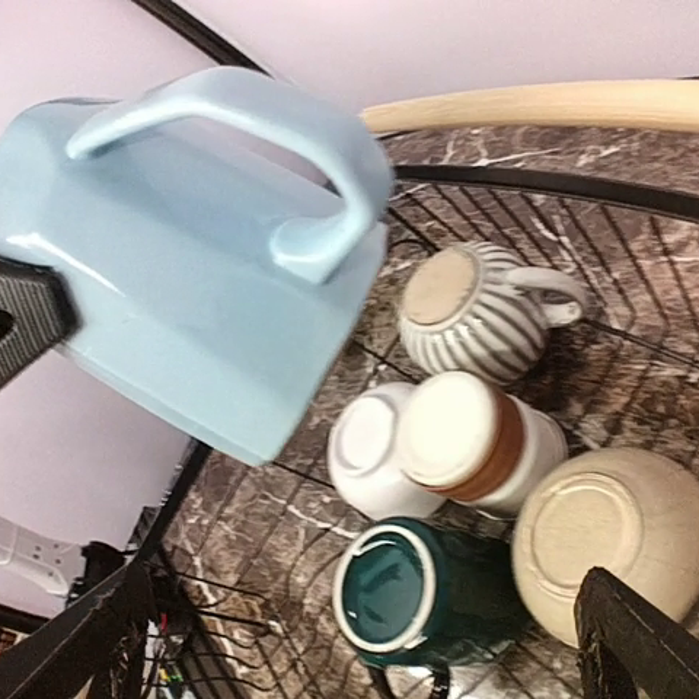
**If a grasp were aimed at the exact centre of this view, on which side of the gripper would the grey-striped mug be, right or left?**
right

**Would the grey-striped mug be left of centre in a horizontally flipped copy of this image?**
yes

